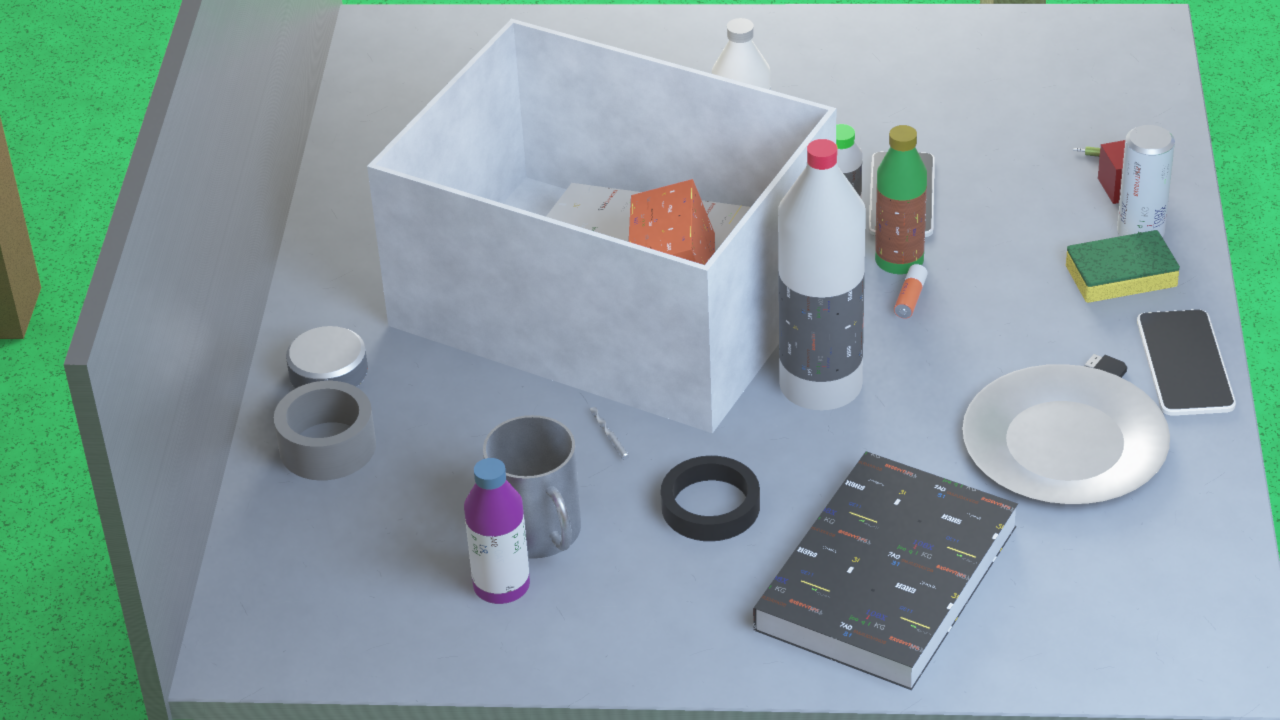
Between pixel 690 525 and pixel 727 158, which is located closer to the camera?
pixel 690 525

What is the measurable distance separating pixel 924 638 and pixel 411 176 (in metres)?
0.729

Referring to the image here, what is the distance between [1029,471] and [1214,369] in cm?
25.4

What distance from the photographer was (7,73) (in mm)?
4622

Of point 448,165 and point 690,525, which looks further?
point 448,165

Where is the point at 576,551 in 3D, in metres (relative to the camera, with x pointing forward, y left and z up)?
(2.737, 0.063, -0.191)

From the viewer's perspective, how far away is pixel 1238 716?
254.1 centimetres

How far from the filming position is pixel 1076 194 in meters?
3.136

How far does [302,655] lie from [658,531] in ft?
1.241

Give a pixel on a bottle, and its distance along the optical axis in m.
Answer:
(496, 535), 2.624 m

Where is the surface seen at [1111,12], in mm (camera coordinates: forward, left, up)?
(3407, -587, 432)

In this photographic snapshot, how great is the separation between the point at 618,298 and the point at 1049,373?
468mm

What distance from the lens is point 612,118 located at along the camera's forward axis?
3.070 metres

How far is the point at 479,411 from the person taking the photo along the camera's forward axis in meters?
2.899

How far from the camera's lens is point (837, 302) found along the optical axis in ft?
9.134

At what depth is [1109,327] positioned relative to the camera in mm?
2960

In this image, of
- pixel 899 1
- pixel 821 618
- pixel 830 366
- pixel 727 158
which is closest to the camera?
pixel 821 618

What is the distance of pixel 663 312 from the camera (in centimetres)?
278.2
